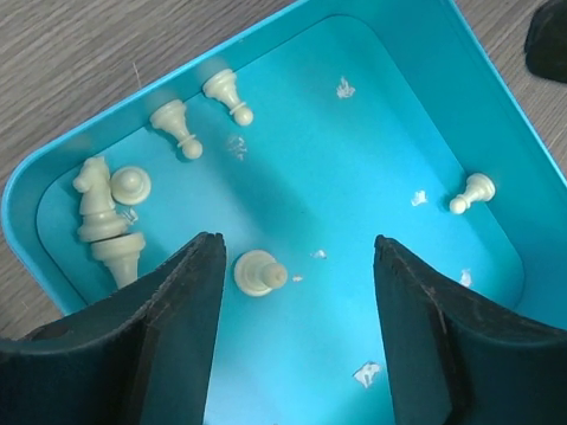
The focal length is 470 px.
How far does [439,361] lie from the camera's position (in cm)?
8.3

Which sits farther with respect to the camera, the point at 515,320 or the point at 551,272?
the point at 551,272

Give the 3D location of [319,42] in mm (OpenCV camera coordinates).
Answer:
(18, -85, 226)

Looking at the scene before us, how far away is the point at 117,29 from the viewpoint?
20.0 cm

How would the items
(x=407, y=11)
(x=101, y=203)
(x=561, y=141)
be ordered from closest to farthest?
(x=101, y=203)
(x=407, y=11)
(x=561, y=141)

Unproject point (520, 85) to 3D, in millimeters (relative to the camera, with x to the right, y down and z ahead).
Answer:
(141, -75, 265)

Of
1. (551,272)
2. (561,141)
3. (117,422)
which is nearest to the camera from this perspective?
(117,422)

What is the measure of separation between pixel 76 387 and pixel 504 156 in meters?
0.207

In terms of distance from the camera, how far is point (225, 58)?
17.3 cm

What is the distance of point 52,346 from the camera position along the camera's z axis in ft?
0.212

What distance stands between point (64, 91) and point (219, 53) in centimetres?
7.6

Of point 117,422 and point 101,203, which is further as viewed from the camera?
point 101,203

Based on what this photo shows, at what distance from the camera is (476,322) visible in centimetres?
7.9

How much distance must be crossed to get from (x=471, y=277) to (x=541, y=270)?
0.121 ft

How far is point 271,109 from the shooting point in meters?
0.216

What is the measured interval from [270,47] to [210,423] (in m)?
0.165

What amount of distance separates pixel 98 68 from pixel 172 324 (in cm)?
14.3

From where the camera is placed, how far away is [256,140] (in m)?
0.213

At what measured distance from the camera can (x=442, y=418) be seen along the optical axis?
0.082 metres

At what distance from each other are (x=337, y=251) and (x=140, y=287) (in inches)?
5.22

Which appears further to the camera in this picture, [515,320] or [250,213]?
[250,213]

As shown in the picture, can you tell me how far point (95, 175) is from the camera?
17.8 cm

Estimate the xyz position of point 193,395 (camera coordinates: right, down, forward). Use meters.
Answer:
(-0.022, 0.044, 0.116)
